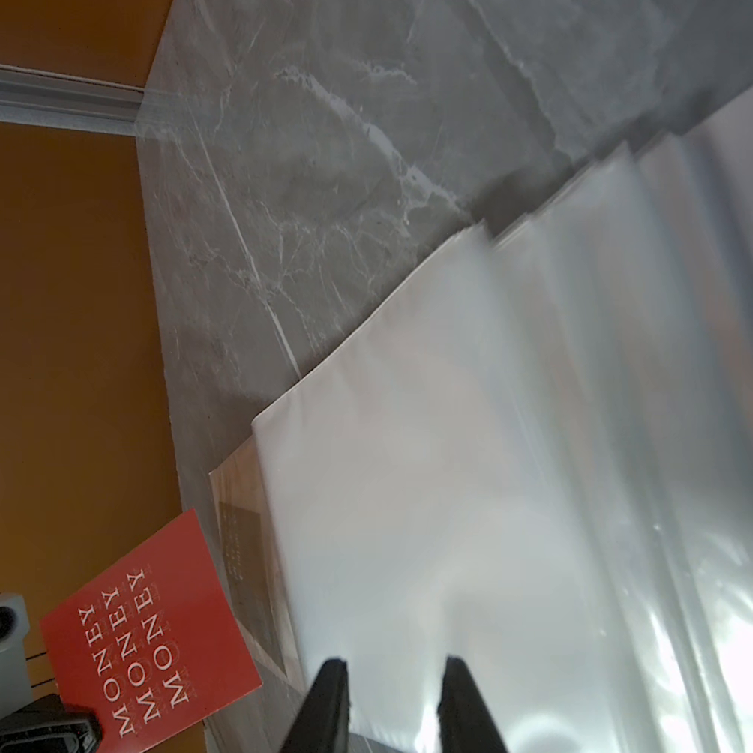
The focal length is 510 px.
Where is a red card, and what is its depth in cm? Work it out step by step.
Position in the image: (148, 657)
Edge pixels: (104, 572), (187, 727)
Apparent size = sqrt((187 - 104)**2 + (727 - 572)**2) = 176 px
Real size ~ 9.3 cm
Depth = focal length * real size / apparent size = 510 * 9.3 / 176 = 26.9 cm
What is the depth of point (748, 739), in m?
0.101
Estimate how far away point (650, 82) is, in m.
0.105
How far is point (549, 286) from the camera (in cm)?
11.9
